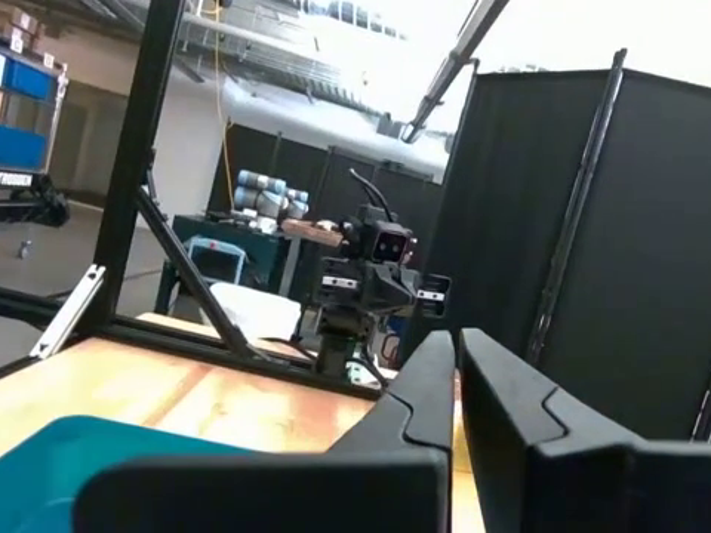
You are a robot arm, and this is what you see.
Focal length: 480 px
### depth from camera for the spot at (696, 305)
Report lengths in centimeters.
127.3

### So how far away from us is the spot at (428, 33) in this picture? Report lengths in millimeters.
3369

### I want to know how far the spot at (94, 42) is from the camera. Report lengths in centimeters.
432.2

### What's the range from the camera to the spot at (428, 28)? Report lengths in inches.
130.0

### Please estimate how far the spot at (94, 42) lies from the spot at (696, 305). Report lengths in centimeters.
485.2

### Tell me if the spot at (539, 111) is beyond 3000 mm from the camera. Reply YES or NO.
NO

